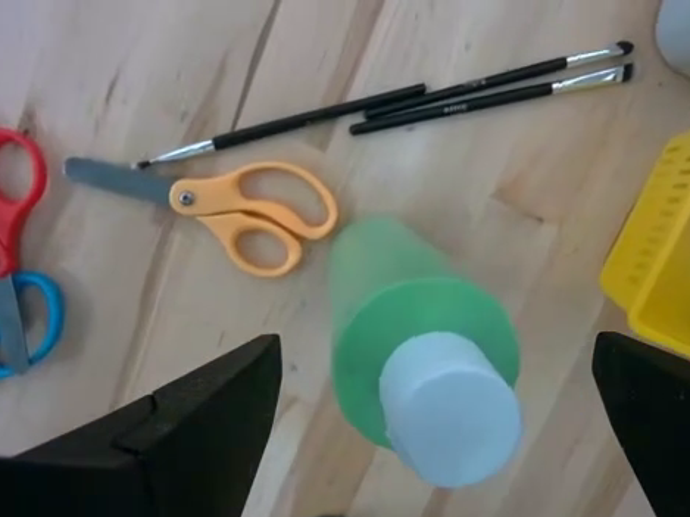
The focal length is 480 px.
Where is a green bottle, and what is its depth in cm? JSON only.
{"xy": [414, 361], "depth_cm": 10.0}
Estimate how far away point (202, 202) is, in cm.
22.6
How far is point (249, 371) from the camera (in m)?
0.087
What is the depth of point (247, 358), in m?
0.090
